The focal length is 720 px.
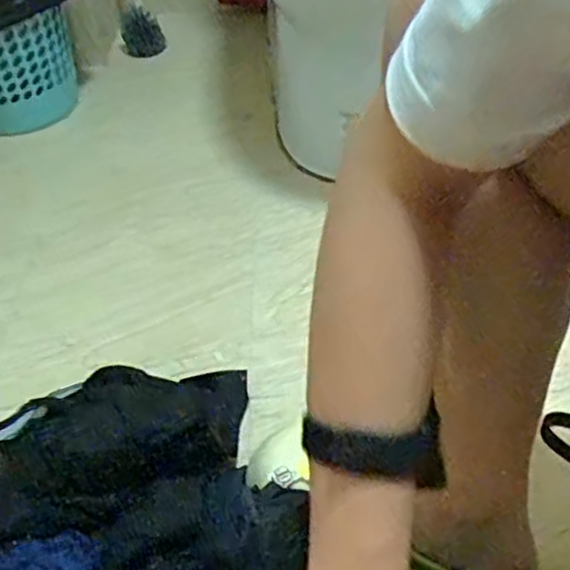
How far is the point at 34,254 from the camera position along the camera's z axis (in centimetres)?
91.3

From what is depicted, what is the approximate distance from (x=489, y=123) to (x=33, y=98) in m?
0.996

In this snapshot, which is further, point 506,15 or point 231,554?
point 231,554

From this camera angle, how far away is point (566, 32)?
24.9 cm

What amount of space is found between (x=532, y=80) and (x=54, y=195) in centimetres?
85.0

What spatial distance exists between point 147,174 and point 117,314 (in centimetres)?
27.8

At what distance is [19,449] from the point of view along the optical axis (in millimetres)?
622

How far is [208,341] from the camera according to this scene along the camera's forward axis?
821 millimetres

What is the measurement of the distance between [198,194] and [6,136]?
376 millimetres

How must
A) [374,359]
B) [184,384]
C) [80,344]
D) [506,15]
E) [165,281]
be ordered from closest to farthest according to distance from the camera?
1. [506,15]
2. [374,359]
3. [184,384]
4. [80,344]
5. [165,281]

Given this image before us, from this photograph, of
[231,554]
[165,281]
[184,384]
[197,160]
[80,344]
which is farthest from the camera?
[197,160]

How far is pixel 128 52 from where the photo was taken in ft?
4.206

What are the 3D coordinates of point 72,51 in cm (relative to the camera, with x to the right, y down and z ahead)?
(-34.5, -37.9, 114.4)

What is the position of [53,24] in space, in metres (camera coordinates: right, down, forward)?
(-0.349, -0.392, 1.057)

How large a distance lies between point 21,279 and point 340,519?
640mm

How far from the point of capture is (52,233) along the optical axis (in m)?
0.958

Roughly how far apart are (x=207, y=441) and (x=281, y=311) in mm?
197

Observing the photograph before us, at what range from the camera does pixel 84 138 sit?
1096 mm

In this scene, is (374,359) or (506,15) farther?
(374,359)

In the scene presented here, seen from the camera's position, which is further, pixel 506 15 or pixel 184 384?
pixel 184 384

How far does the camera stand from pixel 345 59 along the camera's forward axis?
945mm

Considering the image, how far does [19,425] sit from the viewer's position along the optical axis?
0.638 m

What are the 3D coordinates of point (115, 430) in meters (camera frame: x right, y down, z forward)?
(-0.158, 0.135, 0.667)
